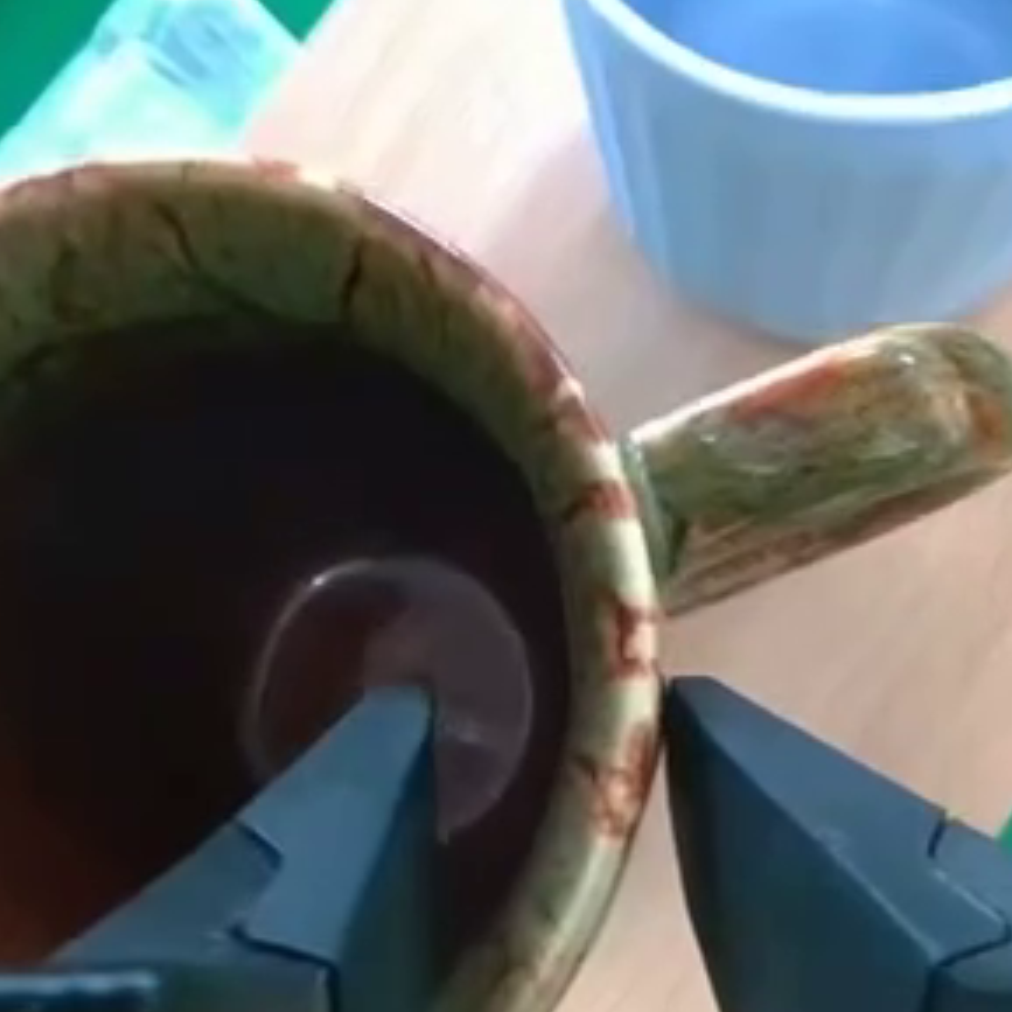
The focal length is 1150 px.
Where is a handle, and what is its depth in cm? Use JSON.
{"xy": [828, 428], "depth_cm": 12.0}
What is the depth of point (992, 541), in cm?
18.8
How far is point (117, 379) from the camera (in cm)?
13.2
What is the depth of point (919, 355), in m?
0.120
